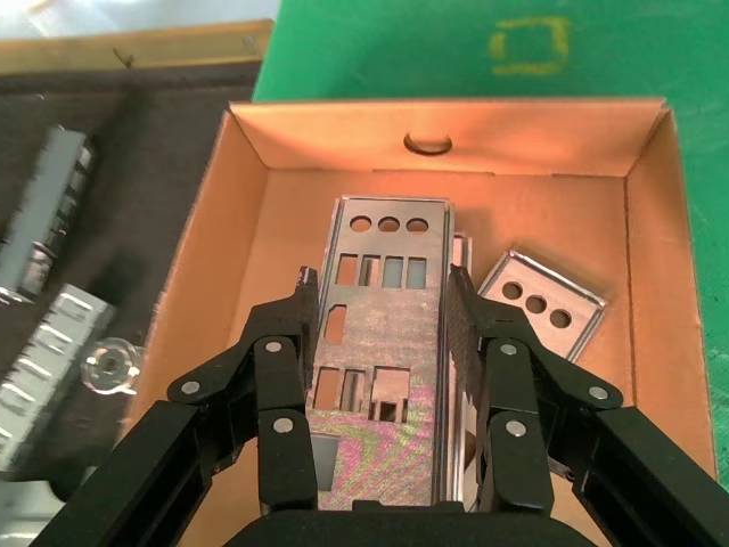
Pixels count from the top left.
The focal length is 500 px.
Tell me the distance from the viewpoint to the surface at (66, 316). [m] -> 0.32 metres
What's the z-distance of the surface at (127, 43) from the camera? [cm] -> 42 centimetres
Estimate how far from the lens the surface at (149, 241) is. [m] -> 0.34 metres
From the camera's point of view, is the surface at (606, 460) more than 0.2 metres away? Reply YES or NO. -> NO
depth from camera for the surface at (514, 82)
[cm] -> 25 centimetres
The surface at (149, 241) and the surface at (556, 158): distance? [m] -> 0.26 metres
